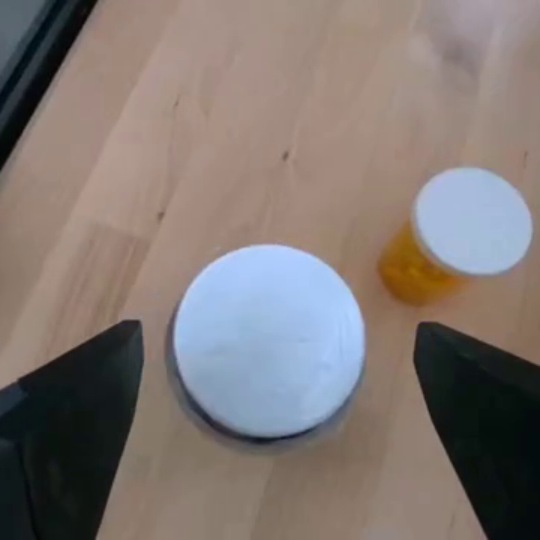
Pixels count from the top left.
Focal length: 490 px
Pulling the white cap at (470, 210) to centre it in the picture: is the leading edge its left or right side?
Left

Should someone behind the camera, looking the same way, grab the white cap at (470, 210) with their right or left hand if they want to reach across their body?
Left

